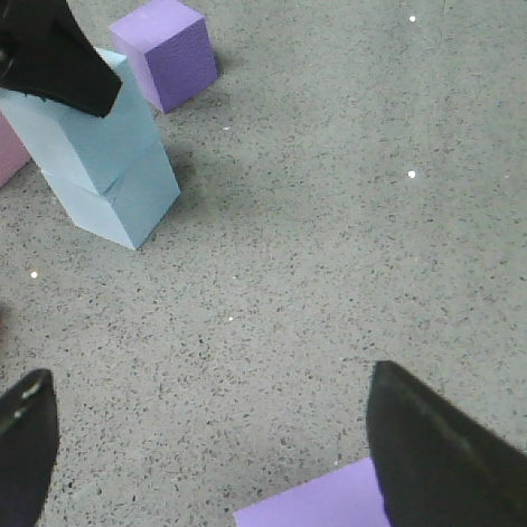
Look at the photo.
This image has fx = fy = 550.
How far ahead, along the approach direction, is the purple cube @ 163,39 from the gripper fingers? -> 14.3in
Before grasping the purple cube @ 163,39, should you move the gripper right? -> no
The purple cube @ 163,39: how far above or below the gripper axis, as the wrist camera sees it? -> up: 3.0in
